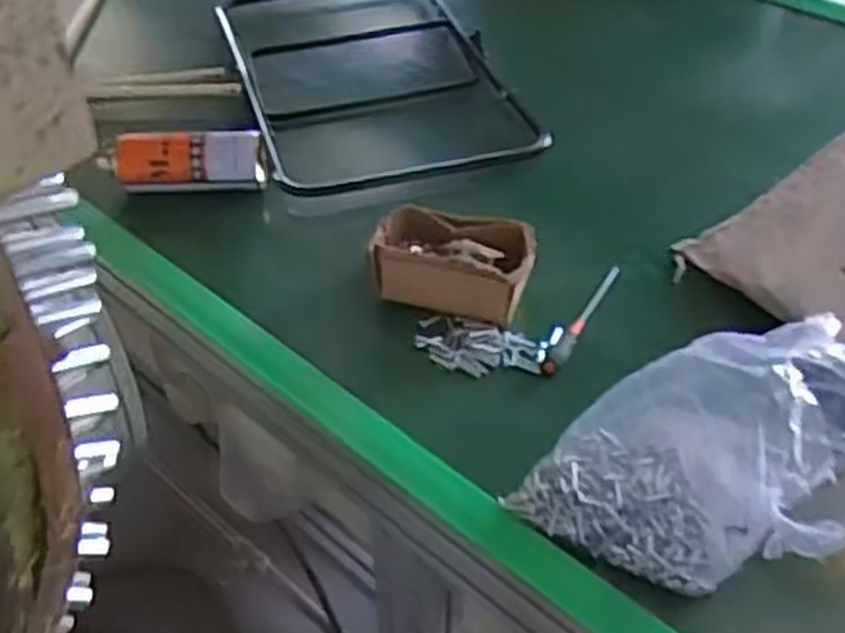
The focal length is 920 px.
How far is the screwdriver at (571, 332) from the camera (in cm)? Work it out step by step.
Edges: (620, 272), (539, 366)
Real size across the line of sight ≈ 12.1 cm
Size in pixels = sqrt((620 - 539)^2 + (366 - 272)^2) = 124 px
Depth = focal length * real size / size in pixels = 920 * 12.1 / 124 = 89.8 cm
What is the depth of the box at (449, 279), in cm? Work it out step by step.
Edges: (369, 242), (530, 277)
Real size across the line of sight ≈ 16.3 cm
Size in pixels = sqrt((530 - 369)^2 + (277 - 242)^2) = 165 px
Depth = focal length * real size / size in pixels = 920 * 16.3 / 165 = 90.9 cm
